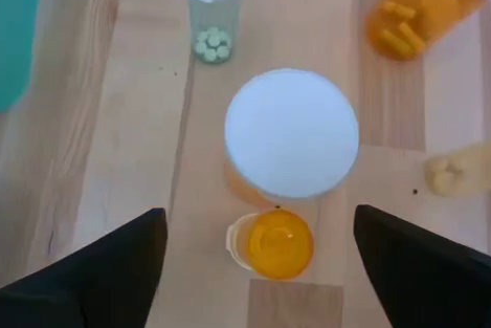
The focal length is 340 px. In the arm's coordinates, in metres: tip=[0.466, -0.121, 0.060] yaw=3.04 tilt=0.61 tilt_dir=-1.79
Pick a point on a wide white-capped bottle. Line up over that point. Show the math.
Wide white-capped bottle: at (292, 135)
Going straight down, the gripper lands at: (258, 221)
Gap right in the image ≈ 0.010 m
Gap up in the image ≈ 0.027 m
Image right, in the arm's axes = (cos(yaw), sin(yaw)) = (cos(3.04), sin(3.04)) = (-0.995, 0.101)
Image up, in the arm's axes = (-sin(yaw), cos(yaw)) = (-0.101, -0.995)
Move = gap right * image right + gap up * image up = 0.010 * (-0.995, 0.101) + 0.027 * (-0.101, -0.995) = (-0.013, -0.026) m
Goal = tip + move = (0.466, -0.121) + (-0.013, -0.026) = (0.453, -0.147) m
Length of the move = sqrt((-0.013)^2 + (-0.026)^2) = 0.029 m
Lined up to begin with (within 0.02 m)? 0.029 >= 0.02, so no
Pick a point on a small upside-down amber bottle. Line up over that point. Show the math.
Small upside-down amber bottle: at (276, 244)
Going straight down, the gripper lands at: (258, 221)
Gap right in the image ≈ 0.006 m
Gap up in the image ≈ -0.007 m
Image right, in the arm's axes = (cos(yaw), sin(yaw)) = (cos(3.04), sin(3.04)) = (-0.995, 0.101)
Image up, in the arm's axes = (-sin(yaw), cos(yaw)) = (-0.101, -0.995)
Move = gap right * image right + gap up * image up = 0.006 * (-0.995, 0.101) + (-0.007) * (-0.101, -0.995) = (-0.005, 0.008) m
Goal = tip + move = (0.466, -0.121) + (-0.005, 0.008) = (0.461, -0.113) m
Length of the move = sqrt((-0.005)^2 + 0.008^2) = 0.009 m
Lined up to begin with (within 0.02 m)? 0.009 < 0.02, so yes
